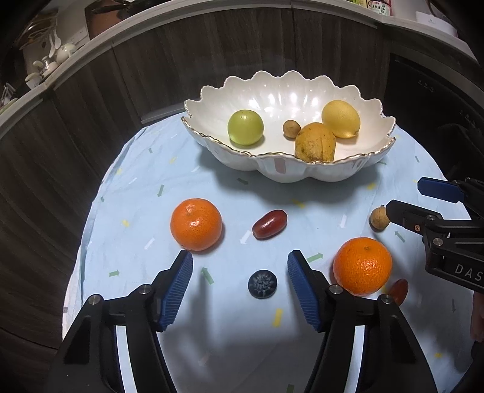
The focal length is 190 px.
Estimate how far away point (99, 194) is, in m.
0.217
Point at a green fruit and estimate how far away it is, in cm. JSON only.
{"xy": [245, 126], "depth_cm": 21.3}
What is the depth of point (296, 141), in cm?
19.8
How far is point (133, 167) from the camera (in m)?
0.252
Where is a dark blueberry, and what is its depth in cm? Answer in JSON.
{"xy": [262, 284], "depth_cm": 12.3}
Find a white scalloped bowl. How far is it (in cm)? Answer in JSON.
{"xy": [196, 108], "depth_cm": 23.2}
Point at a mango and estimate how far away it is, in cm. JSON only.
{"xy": [315, 142], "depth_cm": 18.1}
